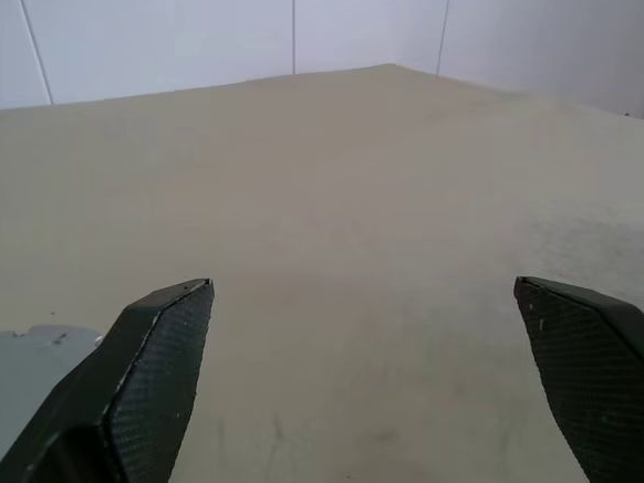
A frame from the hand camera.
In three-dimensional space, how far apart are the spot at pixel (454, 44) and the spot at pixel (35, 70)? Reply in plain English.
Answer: About 70.7 cm.
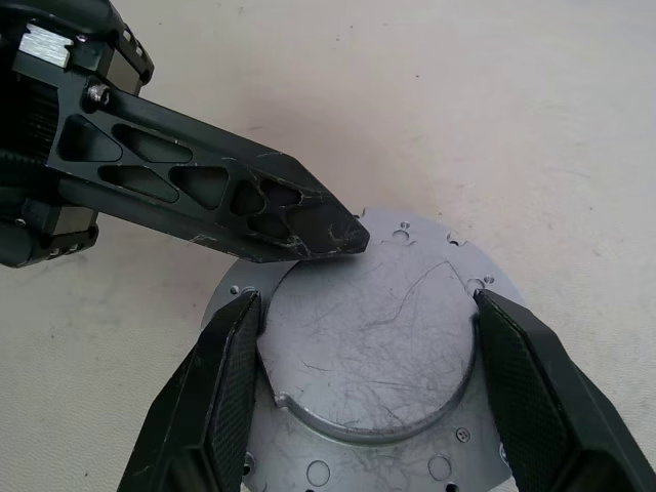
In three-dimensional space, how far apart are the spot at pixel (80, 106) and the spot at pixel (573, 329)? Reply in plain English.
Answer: About 16.6 cm.
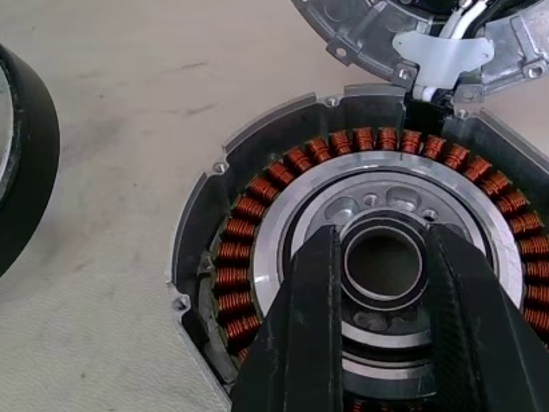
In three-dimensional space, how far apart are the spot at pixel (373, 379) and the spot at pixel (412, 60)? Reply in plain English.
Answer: About 7.4 cm.
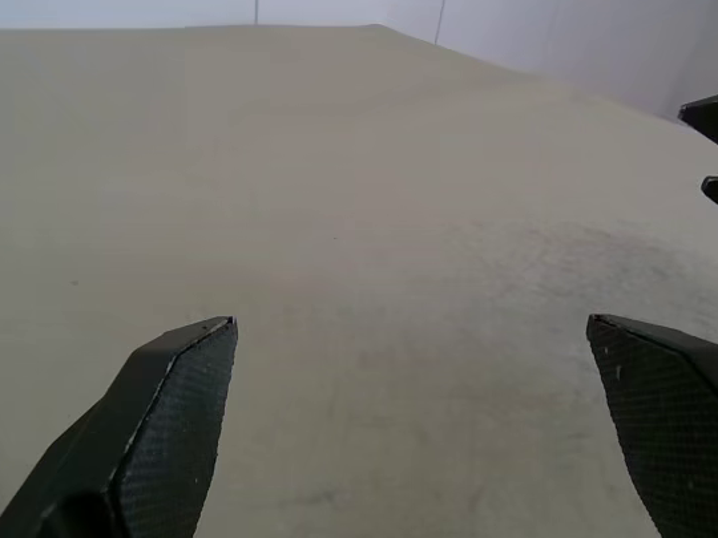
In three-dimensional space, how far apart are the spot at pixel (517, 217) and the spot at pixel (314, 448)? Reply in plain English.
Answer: About 21.1 cm.
